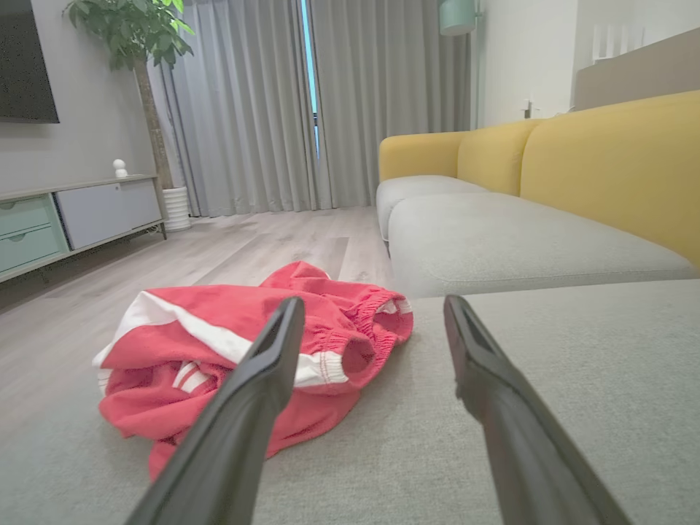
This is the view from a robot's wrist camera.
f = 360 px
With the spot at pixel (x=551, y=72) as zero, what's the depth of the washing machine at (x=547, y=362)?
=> washing machine not found
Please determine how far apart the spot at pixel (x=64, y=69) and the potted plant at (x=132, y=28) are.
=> 1.9 feet
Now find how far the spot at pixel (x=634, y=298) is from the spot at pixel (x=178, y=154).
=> 13.4 feet
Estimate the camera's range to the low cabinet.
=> 5.5 feet
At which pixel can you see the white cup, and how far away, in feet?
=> white cup not found
